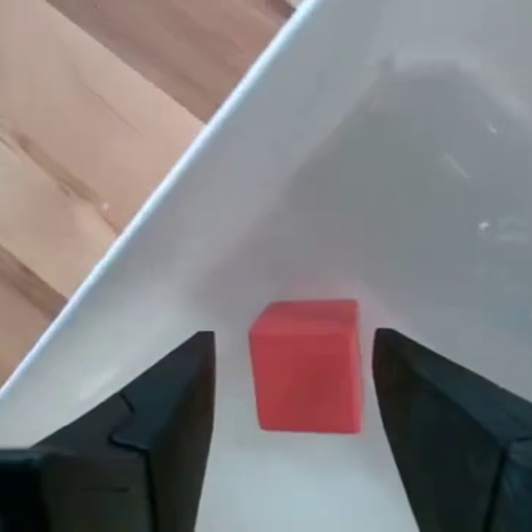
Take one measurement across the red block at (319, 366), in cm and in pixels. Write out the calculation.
Physical size ≈ 2.7 cm
Edge pixels: (253, 366), (359, 366)
Apparent size = 359 - 253 = 106 px
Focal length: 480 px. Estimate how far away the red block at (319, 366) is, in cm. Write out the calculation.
Distance from the camera = focal length · physical size / apparent size = 480 · 2.7 / 106 = 12.2 cm
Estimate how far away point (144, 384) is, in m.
0.08
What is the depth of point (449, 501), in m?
0.07
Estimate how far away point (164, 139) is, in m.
0.17
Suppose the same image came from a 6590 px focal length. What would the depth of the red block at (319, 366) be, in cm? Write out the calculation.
Distance from the camera = focal length · physical size / apparent size = 6590 · 2.7 / 106 = 167.9 cm
